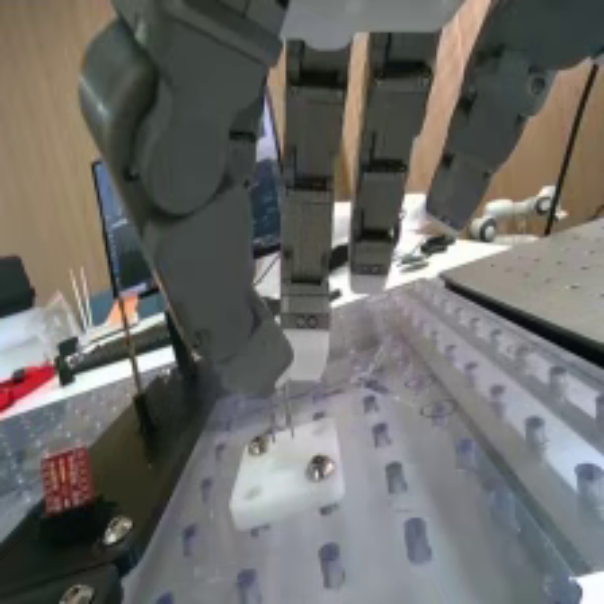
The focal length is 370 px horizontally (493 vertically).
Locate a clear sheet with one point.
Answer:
(362, 532)

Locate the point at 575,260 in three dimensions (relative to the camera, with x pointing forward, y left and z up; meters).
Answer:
(0.266, -0.196, 0.022)

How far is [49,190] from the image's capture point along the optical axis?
105.06 inches

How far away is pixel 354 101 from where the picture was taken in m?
2.37

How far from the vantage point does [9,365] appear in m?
1.10

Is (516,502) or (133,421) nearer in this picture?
(516,502)

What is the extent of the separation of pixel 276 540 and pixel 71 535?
3.18 inches

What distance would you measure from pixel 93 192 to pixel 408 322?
2.96 m

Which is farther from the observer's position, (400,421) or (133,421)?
(133,421)

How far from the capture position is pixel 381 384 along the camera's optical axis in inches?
7.33

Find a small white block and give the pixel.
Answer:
[287, 489]

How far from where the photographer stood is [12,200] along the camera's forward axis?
8.797 ft

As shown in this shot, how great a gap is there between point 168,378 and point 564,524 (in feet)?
0.85

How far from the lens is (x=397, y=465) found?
12.9 centimetres

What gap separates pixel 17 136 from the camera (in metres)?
2.63

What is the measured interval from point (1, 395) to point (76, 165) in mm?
2340

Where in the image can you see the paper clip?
(289, 411)

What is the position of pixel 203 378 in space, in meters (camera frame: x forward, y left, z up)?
(0.261, 0.072, -0.042)

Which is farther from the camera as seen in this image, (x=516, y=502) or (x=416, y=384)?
(x=416, y=384)

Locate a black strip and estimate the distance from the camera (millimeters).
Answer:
(152,489), 148 millimeters

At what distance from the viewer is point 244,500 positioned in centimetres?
12.5
